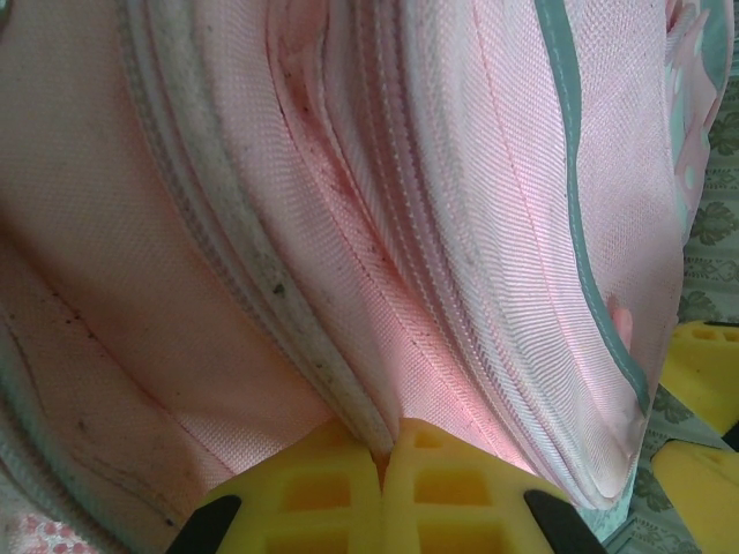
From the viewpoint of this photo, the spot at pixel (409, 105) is 72 millimetres away.
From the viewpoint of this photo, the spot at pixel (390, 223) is 82 millimetres away.
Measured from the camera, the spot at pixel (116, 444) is 85 millimetres away.
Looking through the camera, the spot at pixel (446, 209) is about 81 millimetres away.
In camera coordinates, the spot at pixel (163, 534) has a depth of 87 millimetres.
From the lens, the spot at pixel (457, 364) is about 102 millimetres away.
